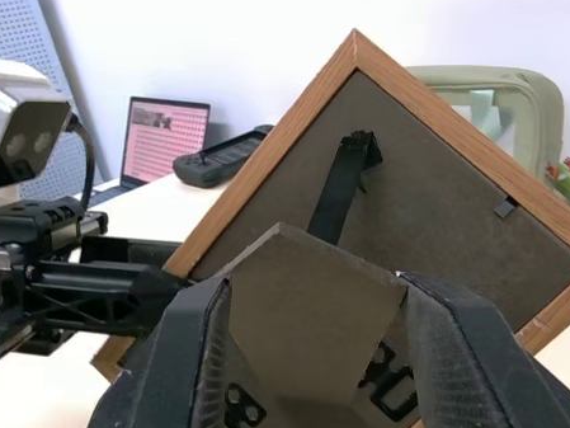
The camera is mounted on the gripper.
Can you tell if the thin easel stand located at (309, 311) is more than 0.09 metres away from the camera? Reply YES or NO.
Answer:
YES
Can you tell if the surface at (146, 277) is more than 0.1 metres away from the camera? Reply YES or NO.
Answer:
YES
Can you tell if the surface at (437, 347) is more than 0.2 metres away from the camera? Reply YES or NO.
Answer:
NO
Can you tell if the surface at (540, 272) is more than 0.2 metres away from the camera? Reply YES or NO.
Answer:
NO
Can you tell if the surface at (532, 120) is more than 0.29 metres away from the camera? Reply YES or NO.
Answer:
YES
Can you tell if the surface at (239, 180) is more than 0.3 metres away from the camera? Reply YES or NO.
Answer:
NO
